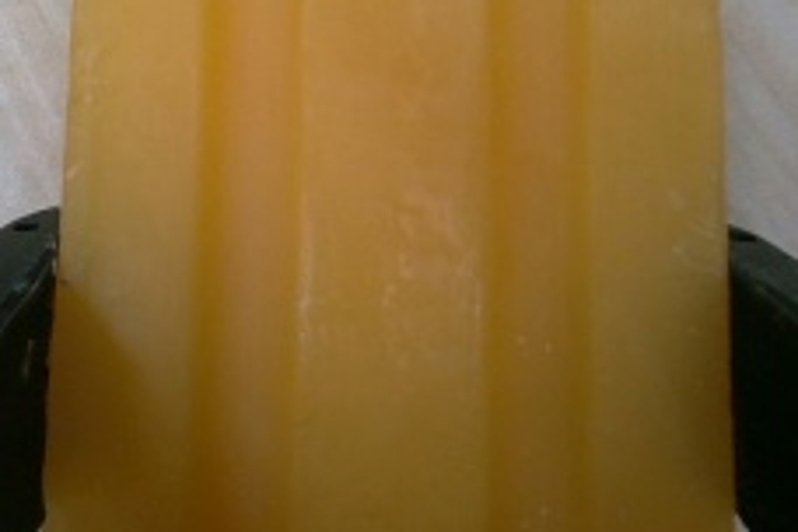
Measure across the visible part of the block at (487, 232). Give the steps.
True span ≈ 6.9 cm
Edges: (61, 232), (722, 232)
Span in pixels = 722 - 61 = 661 px
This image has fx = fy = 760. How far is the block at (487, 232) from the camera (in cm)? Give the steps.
Distance = focal length · true span / span in pixels = 760 · 6.9 / 661 = 7.9 cm
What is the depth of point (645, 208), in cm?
7.8
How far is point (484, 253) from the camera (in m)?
0.077
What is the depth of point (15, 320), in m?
0.072
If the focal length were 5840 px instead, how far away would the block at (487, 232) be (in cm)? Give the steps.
Distance = focal length · true span / span in pixels = 5840 · 6.9 / 661 = 61.0 cm
